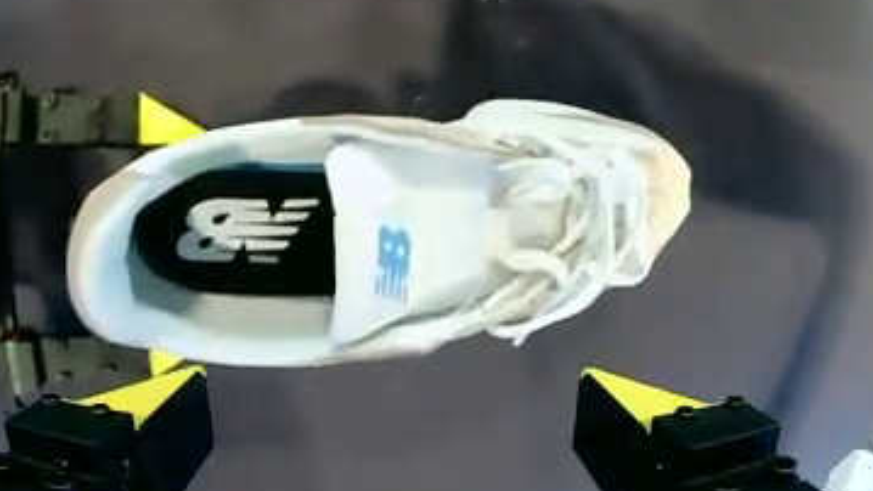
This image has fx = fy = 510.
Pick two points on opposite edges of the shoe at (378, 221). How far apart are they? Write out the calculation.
Real size ≈ 7.7 cm
Edges: (369, 116), (390, 356)
Apparent size = √((390 − 369)² + (356 − 116)²) = 241 px
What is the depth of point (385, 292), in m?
0.149
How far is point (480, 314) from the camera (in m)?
0.173
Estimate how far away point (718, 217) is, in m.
0.313
